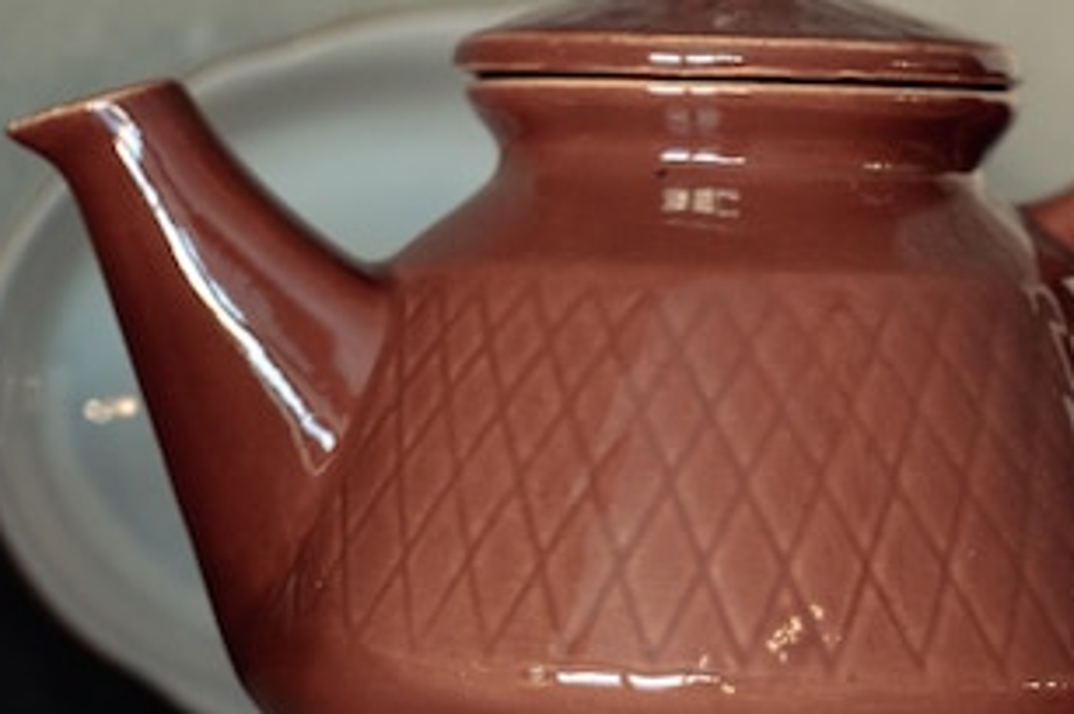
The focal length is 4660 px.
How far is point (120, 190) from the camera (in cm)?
78.4
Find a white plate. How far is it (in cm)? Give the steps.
Location: (78, 372)
Edge pixels: (36, 589), (393, 15)
Size in pixels = sqrt((393 - 36)^2 + (589 - 15)^2) = 676 px
Real size: about 13.2 cm
Depth = focal length * real size / size in pixels = 4660 * 13.2 / 676 = 91.0 cm
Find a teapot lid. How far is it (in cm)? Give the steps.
Location: (736, 12)
Edge pixels: (463, 40), (1009, 54)
Size in pixels = sqrt((1009 - 463)^2 + (54 - 40)^2) = 546 px
Real size: about 9.3 cm
Depth = focal length * real size / size in pixels = 4660 * 9.3 / 546 = 79.4 cm
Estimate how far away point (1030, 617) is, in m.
0.77
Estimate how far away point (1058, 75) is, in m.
1.04
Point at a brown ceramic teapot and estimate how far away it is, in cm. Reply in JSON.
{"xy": [718, 435], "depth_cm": 76.2}
